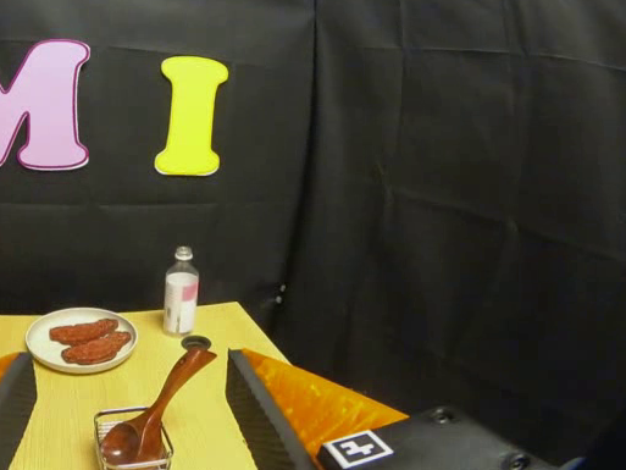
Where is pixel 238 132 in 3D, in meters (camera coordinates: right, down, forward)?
(-0.174, -0.281, 0.919)

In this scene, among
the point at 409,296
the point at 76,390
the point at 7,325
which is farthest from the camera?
the point at 409,296

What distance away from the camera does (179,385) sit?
0.39 m

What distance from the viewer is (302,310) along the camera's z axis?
111.1 cm

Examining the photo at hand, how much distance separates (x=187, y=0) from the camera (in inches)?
29.53

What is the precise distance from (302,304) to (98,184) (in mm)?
661

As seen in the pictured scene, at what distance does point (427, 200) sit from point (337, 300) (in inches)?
14.54

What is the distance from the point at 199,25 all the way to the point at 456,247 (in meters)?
0.83

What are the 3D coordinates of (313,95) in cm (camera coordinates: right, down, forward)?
(2.3, -42.8, 105.2)

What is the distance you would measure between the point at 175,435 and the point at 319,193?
2.535ft

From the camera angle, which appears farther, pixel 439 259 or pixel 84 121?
pixel 439 259

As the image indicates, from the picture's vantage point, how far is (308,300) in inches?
43.25

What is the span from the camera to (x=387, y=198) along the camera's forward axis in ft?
3.15

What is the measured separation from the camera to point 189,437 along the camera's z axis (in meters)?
0.45

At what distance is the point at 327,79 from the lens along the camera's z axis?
102.3cm

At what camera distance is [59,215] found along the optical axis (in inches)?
27.48

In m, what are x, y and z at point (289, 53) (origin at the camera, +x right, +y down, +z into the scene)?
(-0.025, -0.540, 0.967)

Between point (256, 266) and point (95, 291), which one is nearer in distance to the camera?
point (95, 291)

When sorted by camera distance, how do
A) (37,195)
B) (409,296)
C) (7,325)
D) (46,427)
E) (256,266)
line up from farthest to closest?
(256,266) > (409,296) > (37,195) > (7,325) > (46,427)

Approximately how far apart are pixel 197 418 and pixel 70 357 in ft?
0.81

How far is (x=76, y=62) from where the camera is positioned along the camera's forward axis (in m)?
0.62

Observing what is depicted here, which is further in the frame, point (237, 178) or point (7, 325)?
point (237, 178)

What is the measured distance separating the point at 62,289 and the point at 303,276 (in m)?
0.63
